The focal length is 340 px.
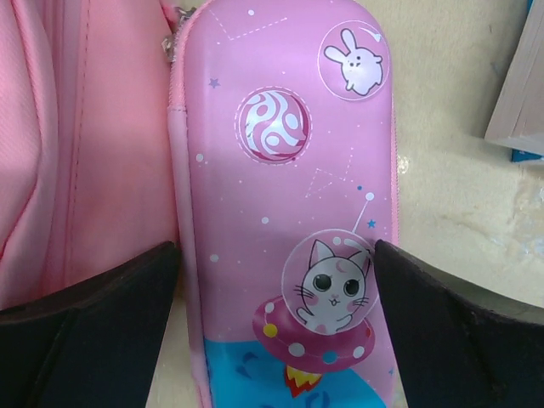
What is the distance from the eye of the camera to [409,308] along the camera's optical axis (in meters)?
0.109

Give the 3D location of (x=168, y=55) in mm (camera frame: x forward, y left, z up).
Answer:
(142, 47, 66)

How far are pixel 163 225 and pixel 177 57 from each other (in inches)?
2.76

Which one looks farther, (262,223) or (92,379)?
(262,223)

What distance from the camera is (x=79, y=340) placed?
0.246ft

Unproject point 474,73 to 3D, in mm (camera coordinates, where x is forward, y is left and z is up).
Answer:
(188, -111, 77)

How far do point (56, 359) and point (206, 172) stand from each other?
3.24 inches

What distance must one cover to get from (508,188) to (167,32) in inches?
8.00

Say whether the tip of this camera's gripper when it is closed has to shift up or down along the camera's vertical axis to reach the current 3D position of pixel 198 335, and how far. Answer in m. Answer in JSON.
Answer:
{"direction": "down", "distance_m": 0.038}

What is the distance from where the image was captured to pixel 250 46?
0.131m

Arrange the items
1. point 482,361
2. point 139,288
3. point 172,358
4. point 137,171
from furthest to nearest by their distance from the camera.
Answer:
point 172,358
point 137,171
point 139,288
point 482,361

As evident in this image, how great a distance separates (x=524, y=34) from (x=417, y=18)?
5.4 centimetres

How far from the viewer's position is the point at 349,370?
0.483 ft

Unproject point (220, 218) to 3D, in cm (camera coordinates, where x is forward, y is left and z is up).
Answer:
(13.6, 2.4, -0.4)

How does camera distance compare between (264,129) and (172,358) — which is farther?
(172,358)

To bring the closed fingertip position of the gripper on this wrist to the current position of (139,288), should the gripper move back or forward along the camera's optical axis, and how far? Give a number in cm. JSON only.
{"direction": "back", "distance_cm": 4.2}

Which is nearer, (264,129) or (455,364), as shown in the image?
(455,364)

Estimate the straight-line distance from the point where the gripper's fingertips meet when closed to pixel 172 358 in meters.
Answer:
0.095

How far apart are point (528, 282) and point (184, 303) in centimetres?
20.6

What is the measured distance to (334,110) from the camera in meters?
0.139

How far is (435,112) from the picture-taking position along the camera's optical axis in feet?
0.616

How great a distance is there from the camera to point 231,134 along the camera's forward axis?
0.133 metres

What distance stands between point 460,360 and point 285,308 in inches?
2.96

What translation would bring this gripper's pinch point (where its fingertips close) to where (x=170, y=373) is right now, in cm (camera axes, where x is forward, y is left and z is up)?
(3.8, 6.0, -7.5)

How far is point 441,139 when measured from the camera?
19.0 centimetres

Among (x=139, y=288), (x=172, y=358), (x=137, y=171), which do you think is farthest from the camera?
(x=172, y=358)

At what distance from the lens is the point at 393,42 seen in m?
0.182
